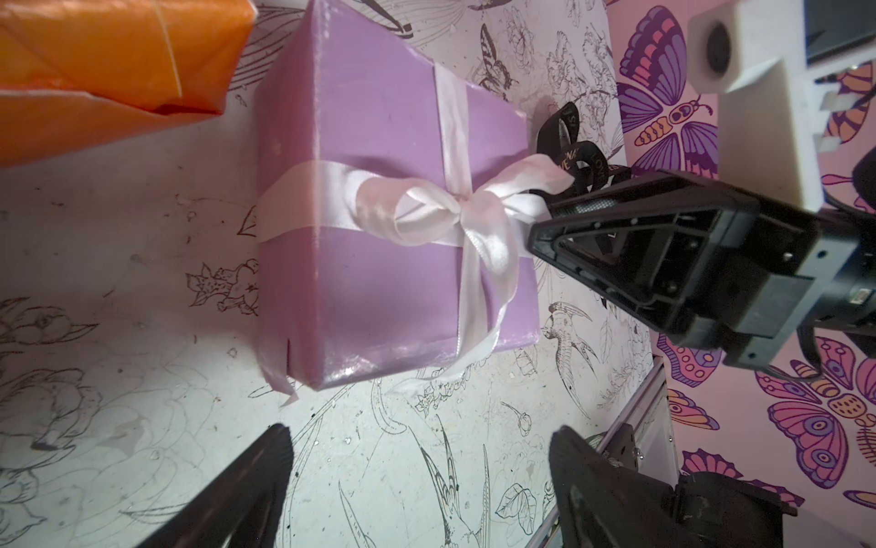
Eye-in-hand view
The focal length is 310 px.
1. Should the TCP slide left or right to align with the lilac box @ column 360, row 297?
left
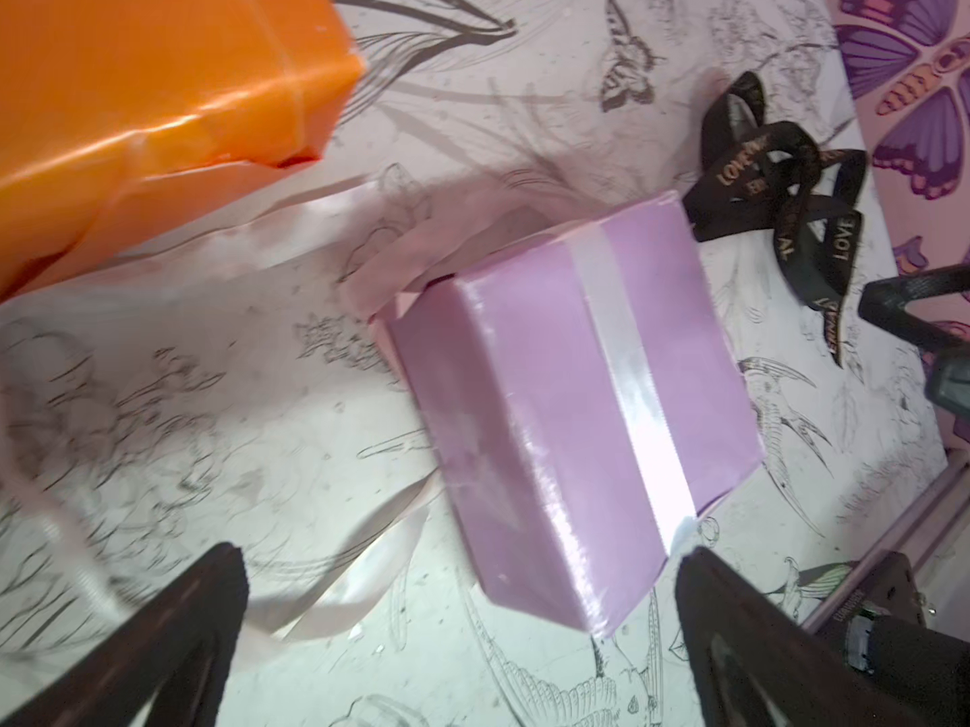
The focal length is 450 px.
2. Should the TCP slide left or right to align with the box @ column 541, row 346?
right
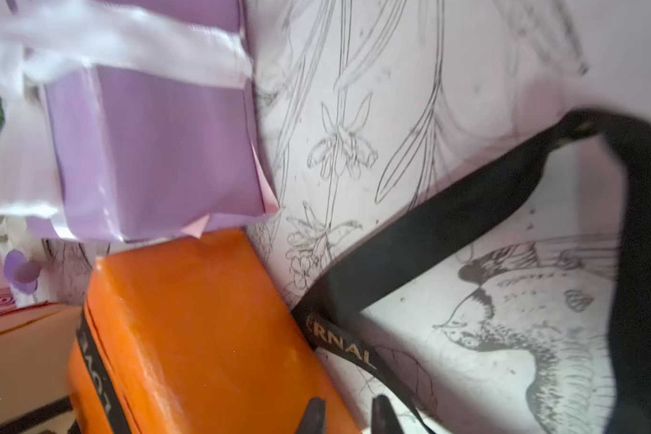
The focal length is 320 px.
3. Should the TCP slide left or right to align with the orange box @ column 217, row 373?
left
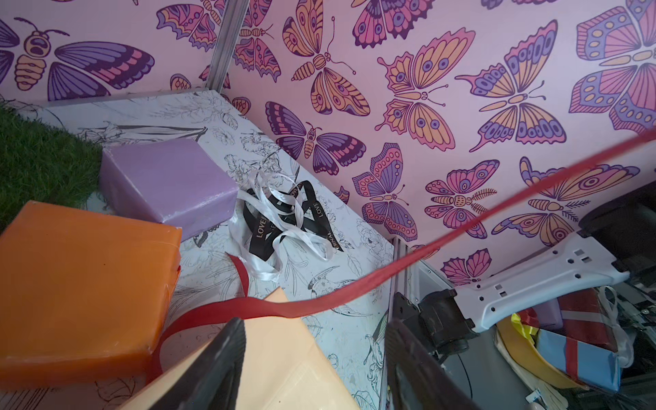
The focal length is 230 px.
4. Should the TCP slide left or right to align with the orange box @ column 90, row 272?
left
